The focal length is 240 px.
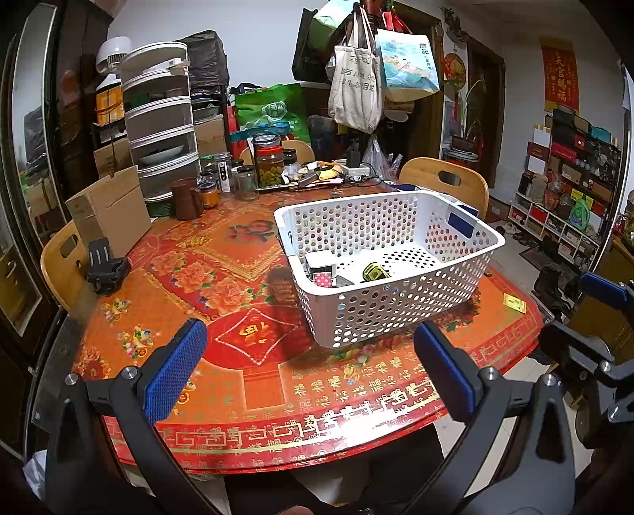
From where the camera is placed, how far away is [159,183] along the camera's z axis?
2.172 feet

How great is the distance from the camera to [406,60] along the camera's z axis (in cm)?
72.5

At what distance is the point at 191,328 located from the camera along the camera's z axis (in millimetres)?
97

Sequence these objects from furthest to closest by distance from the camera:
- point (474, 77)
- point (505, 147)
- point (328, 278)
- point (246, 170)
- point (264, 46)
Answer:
point (505, 147)
point (474, 77)
point (264, 46)
point (246, 170)
point (328, 278)

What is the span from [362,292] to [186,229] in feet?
1.833

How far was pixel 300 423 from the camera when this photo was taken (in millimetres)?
218

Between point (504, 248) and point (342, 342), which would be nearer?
point (342, 342)

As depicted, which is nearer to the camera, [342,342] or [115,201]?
[342,342]

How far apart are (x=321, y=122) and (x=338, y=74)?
1.469 feet

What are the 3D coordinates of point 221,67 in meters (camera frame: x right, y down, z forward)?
(-0.454, -0.933, 0.927)

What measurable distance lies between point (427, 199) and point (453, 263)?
23.0 cm

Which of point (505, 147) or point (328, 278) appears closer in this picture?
point (328, 278)

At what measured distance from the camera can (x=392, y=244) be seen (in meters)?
0.470

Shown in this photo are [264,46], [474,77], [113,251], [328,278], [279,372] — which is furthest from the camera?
[474,77]

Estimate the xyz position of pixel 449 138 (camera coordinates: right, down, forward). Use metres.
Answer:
(1.379, -1.098, 1.953)

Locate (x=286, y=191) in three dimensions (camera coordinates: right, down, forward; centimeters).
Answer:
(-8.2, -19.6, 80.8)

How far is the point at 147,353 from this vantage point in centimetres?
28.5

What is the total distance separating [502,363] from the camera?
23.8 cm

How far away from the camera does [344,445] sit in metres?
0.193

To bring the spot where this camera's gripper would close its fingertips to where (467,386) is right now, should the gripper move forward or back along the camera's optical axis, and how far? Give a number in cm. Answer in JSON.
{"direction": "back", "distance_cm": 7.1}

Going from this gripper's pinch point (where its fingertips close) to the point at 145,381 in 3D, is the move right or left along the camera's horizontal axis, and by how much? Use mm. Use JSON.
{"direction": "left", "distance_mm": 56}

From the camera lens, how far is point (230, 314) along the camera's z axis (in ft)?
1.181

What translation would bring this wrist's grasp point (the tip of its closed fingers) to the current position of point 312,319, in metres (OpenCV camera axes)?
(0.003, 0.042, 0.130)

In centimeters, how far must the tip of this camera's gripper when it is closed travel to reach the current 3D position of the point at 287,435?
18.3

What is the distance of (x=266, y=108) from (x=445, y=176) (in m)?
0.935

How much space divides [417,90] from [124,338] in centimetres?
121.4

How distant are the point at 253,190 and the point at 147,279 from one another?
1.439ft
